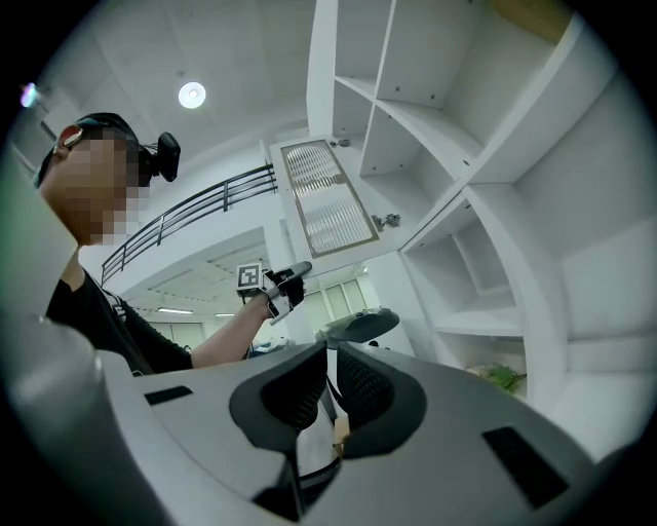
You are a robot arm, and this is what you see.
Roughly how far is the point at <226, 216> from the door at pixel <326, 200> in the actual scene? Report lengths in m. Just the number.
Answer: 2.030
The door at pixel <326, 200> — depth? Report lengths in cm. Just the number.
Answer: 50.7
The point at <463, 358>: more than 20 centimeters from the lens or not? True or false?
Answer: True.
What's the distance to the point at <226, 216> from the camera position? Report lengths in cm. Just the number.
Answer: 186.1
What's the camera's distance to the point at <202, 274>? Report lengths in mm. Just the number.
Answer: 2677
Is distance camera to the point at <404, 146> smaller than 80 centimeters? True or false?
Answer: True.
